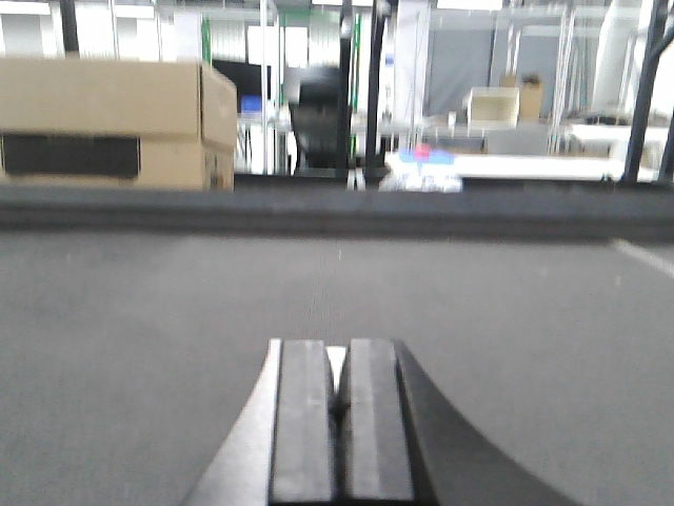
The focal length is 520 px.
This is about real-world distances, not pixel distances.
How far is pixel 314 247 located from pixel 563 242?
1.467 feet

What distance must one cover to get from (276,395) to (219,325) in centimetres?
50.7

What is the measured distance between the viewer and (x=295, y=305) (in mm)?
642

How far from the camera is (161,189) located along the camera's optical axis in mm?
948

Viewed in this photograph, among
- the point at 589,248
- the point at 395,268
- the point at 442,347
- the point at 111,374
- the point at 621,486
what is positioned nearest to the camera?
the point at 621,486

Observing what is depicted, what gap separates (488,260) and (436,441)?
0.776 m

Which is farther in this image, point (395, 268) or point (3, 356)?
point (395, 268)

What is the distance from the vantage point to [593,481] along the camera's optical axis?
0.355 metres

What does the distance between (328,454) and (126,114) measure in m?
0.966

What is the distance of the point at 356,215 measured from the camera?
0.955 meters

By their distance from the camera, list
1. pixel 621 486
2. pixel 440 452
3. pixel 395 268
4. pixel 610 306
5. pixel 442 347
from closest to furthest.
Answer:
pixel 440 452 < pixel 621 486 < pixel 442 347 < pixel 610 306 < pixel 395 268

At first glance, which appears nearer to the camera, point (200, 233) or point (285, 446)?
point (285, 446)

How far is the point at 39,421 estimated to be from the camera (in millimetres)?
410

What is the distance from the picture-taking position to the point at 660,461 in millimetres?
373

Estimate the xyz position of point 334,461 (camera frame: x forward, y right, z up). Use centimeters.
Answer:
(8.2, 0.0, -3.6)

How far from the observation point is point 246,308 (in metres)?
0.632

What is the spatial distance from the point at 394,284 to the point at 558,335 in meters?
0.223

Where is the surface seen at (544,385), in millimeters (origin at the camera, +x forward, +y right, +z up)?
(473, 189, -135)

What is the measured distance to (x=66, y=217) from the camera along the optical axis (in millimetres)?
964

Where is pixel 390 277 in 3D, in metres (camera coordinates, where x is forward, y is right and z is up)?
(0.741, 0.077, -0.060)

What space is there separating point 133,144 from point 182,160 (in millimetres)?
91

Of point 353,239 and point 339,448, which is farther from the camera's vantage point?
point 353,239

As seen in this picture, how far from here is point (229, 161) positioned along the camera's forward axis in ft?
3.777
